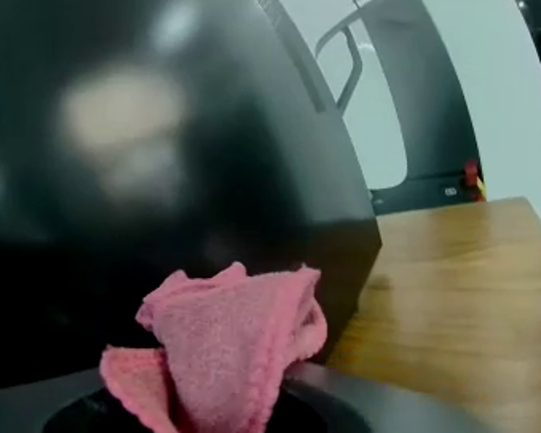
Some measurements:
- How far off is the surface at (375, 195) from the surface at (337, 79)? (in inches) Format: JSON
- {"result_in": 24.6}
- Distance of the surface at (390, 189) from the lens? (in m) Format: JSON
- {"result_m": 1.236}
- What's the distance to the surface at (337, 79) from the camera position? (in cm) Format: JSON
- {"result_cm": 116.0}
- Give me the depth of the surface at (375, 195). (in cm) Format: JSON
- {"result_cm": 132.0}
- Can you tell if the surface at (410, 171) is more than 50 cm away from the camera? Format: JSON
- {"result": true}
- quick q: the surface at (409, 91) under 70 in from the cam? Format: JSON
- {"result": true}
